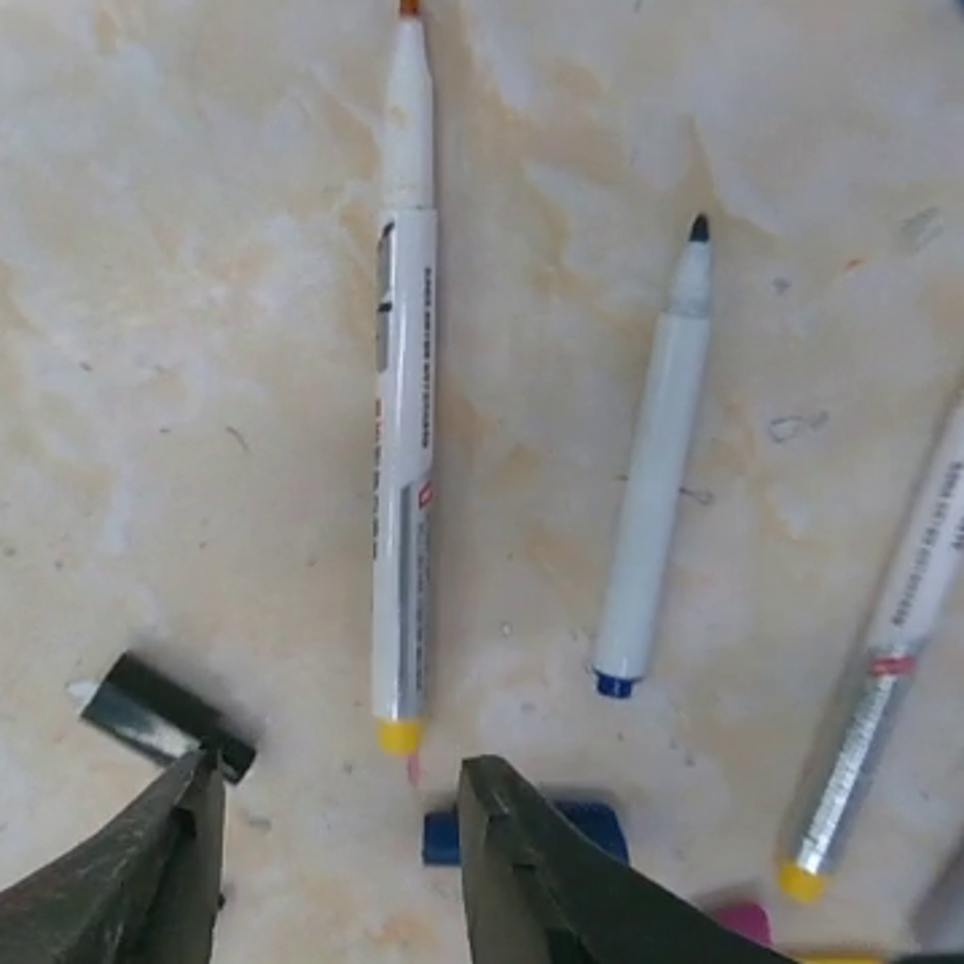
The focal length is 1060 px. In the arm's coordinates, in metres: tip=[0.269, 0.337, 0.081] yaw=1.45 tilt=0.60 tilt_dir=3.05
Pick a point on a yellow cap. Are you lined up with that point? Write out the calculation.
Yellow cap: at (798, 884)
Going straight down, the gripper lands at: (355, 635)
Offset right in the image ~ 0.090 m
Offset up in the image ~ -0.048 m
Image right, in the arm's axes = (cos(yaw), sin(yaw)) = (cos(1.45), sin(1.45)) = (0.121, 0.993)
Image up, in the arm's axes = (-sin(yaw), cos(yaw)) = (-0.993, 0.121)
Move = offset right * image right + offset up * image up = 0.090 * (0.121, 0.993) + (-0.048) * (-0.993, 0.121) = (0.059, 0.084) m
New position = tip + move = (0.269, 0.337) + (0.059, 0.084) = (0.328, 0.421) m
Distance to move = sqrt(0.059**2 + 0.084**2) = 0.103 m
Lined up (within 0.02 m)? 0.103 >= 0.02, so no
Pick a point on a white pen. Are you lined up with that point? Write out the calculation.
White pen: at (680, 334)
Going straight down, the gripper lands at: (355, 635)
Offset right in the image ~ 0.056 m
Offset up in the image ~ 0.058 m
Image right, in the arm's axes = (cos(yaw), sin(yaw)) = (cos(1.45), sin(1.45)) = (0.121, 0.993)
Image up, in the arm's axes = (-sin(yaw), cos(yaw)) = (-0.993, 0.121)
Move = offset right * image right + offset up * image up = 0.056 * (0.121, 0.993) + 0.058 * (-0.993, 0.121) = (-0.051, 0.063) m
New position = tip + move = (0.269, 0.337) + (-0.051, 0.063) = (0.218, 0.400) m
Distance to move = sqrt((-0.051)**2 + 0.063**2) = 0.081 m
Lined up (within 0.02 m)? 0.081 >= 0.02, so no
